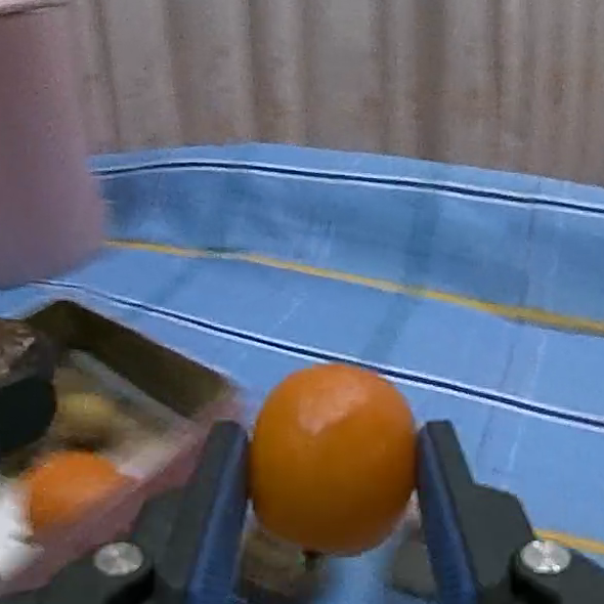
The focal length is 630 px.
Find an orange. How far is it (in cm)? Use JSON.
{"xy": [331, 448], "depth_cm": 11.2}
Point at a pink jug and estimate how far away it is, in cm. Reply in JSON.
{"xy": [17, 213], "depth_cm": 43.0}
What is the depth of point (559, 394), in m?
0.31
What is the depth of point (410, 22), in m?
1.33
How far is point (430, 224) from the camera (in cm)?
41.5
